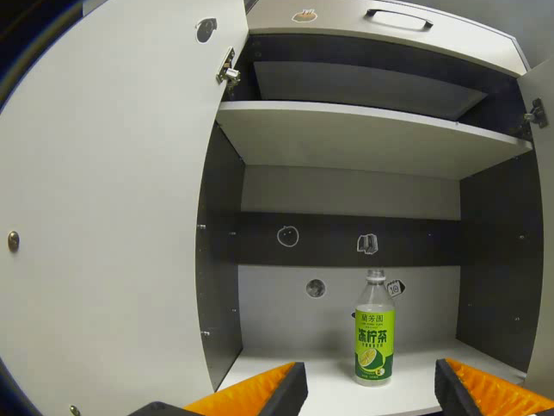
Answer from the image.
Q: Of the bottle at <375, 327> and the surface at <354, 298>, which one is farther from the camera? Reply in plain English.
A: I think the surface at <354, 298>.
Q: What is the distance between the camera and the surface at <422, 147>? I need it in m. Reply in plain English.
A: About 0.407m.
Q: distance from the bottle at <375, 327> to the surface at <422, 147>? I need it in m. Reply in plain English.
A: About 0.342m, straight-line.
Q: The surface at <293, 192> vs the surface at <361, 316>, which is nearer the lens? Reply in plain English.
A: The surface at <361, 316> is nearer the lens.
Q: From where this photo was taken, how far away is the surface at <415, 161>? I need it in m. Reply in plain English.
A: That's 0.475m.
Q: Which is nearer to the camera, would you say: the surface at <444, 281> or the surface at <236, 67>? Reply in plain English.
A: The surface at <236, 67> is closer to the camera.
